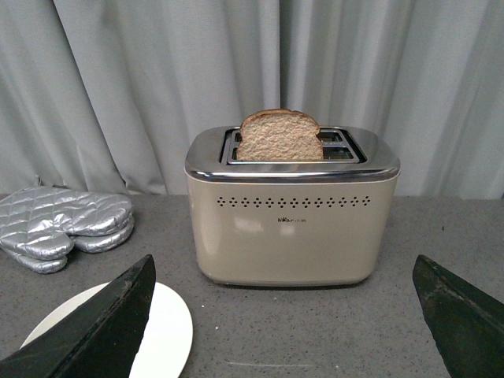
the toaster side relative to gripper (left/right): right
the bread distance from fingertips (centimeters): 28.3
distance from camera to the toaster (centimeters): 35.7
